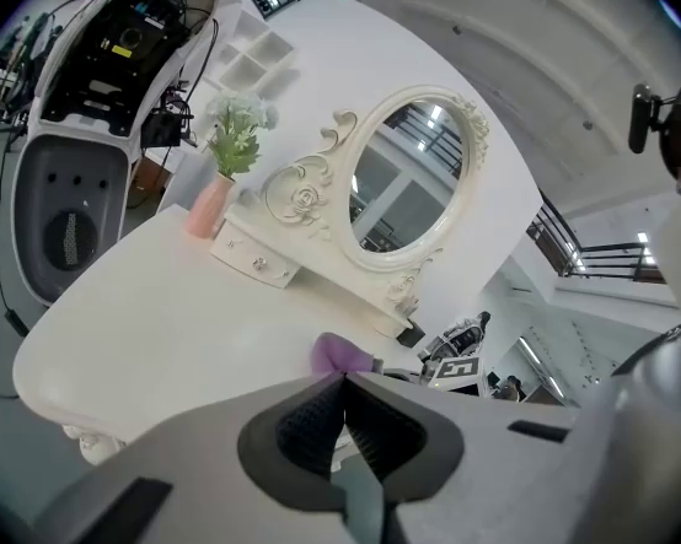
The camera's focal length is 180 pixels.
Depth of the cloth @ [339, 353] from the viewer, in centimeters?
28.0 centimeters from the camera.
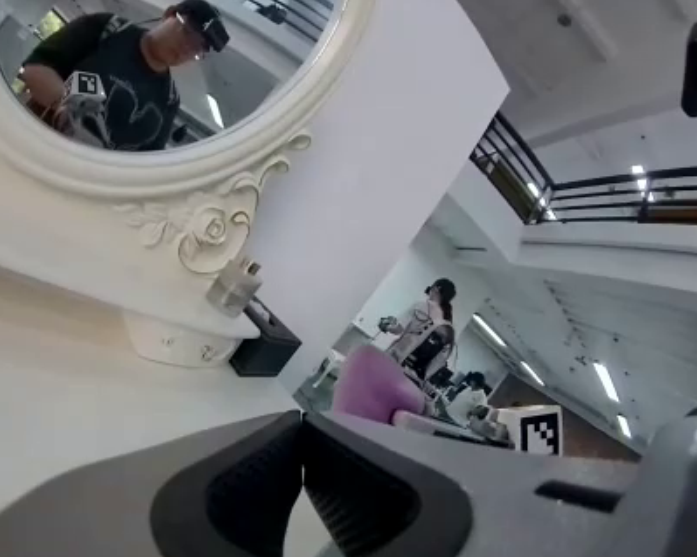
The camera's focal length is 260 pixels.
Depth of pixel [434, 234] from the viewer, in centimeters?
392.2 centimeters from the camera.
